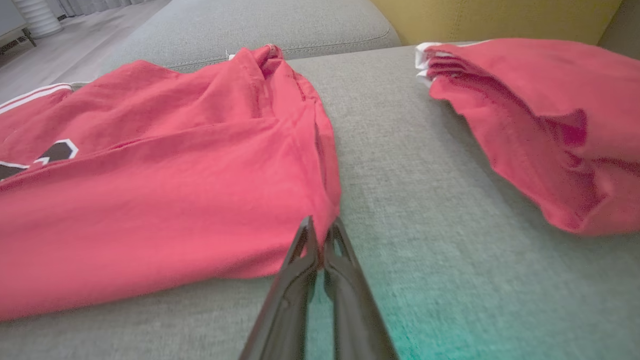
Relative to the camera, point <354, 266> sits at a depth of eight centimetres.
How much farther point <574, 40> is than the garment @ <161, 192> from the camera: thirty-two centimetres.
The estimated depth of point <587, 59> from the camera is fifteen centimetres.
